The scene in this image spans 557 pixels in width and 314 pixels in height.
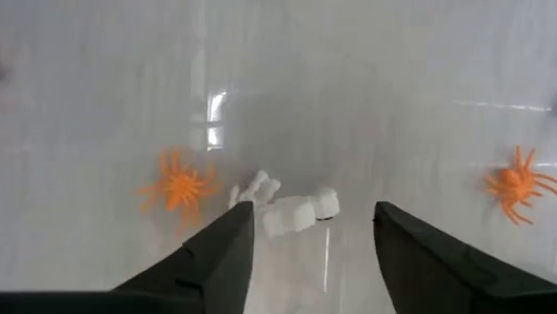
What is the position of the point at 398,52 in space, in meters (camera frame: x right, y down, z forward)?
(0.051, -0.045, 0.144)

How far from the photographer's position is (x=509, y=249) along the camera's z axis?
0.506 ft

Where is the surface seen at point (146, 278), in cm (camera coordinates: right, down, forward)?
(-2.4, 2.2, 6.2)

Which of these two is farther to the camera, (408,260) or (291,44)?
(291,44)

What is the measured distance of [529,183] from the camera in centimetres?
15.1

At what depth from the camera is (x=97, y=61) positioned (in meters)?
0.140

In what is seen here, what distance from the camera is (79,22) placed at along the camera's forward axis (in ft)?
0.456

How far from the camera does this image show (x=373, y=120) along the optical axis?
14.7 cm

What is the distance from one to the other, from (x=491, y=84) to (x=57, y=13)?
0.183 meters

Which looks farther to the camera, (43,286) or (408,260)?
(43,286)

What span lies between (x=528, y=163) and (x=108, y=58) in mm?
187

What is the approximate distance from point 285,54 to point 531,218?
13.5 centimetres

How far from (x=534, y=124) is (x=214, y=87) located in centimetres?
14.3

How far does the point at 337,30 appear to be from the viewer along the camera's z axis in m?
0.143

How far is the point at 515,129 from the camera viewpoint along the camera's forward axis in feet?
0.490

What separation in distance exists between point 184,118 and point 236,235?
77 mm

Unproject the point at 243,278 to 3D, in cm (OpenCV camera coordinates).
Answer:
(-0.9, 3.2, 9.0)

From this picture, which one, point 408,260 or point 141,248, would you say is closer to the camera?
point 408,260

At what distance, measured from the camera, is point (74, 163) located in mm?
144

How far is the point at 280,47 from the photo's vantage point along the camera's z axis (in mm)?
142

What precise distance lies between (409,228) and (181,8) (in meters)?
0.119
